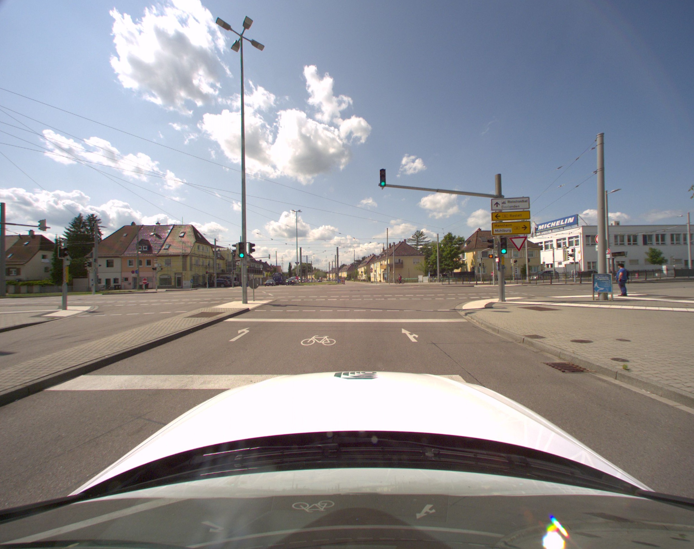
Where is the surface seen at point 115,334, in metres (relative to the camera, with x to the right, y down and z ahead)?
(-6.29, 1.61, 6.91)

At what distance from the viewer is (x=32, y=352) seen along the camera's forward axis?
5479 millimetres

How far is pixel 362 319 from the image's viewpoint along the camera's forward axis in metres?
8.79

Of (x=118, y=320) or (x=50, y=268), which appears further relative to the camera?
(x=50, y=268)

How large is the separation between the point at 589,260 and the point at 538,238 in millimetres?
12927

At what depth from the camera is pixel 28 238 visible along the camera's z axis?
5163 centimetres

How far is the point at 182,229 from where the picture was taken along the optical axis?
52557 millimetres

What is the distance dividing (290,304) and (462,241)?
42.8m

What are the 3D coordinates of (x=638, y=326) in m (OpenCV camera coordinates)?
(7.08, 1.29, 6.41)

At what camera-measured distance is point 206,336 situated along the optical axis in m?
6.50

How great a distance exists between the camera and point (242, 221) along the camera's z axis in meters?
13.6

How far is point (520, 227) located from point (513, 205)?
43.9 inches

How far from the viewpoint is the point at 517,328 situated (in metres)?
6.71

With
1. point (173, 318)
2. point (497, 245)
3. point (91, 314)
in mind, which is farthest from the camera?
point (497, 245)

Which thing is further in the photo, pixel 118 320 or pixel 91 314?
pixel 91 314

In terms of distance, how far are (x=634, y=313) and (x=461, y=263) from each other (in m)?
41.5

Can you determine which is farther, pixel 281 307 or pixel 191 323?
pixel 281 307

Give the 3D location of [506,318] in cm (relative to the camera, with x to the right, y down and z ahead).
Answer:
(481, 140, 807)

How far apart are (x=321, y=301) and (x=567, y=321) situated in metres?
10.3

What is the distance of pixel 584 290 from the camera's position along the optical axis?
1775 centimetres

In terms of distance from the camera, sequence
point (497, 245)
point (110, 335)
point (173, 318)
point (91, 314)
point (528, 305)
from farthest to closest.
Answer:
point (497, 245) > point (91, 314) > point (528, 305) > point (173, 318) > point (110, 335)

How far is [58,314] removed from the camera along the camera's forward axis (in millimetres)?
11692

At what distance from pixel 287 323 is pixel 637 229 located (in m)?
73.2
